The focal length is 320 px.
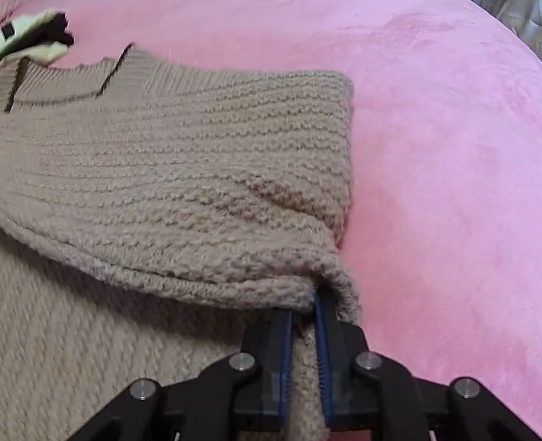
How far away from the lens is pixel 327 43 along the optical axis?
287 millimetres

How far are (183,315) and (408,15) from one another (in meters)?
0.449

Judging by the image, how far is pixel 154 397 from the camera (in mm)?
66

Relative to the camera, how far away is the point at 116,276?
11.9cm

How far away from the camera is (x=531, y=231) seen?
145 millimetres

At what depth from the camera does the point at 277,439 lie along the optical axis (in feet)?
0.294

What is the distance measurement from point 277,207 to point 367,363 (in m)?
0.078

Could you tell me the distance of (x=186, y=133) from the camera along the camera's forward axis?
0.186 m

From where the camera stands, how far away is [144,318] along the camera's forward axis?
0.124 meters

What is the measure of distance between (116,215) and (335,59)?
22.8 centimetres

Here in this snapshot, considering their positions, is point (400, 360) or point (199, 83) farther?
point (199, 83)

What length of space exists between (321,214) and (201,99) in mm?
128

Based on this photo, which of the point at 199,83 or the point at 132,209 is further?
the point at 199,83

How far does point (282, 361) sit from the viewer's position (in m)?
0.081

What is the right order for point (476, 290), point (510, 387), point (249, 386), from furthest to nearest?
point (476, 290), point (510, 387), point (249, 386)

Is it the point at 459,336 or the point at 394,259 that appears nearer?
the point at 459,336

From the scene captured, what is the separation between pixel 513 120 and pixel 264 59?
230 millimetres

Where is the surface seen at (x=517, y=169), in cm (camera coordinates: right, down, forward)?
(16.9, -3.5, 17.4)

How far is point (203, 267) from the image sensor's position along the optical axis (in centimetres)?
10.8

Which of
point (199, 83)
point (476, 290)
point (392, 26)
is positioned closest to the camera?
point (476, 290)

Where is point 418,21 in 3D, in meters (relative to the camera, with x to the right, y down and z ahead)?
(0.189, -0.265, 0.334)

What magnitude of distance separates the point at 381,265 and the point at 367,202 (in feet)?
0.124

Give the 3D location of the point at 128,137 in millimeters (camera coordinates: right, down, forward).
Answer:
(-96, -54, 194)
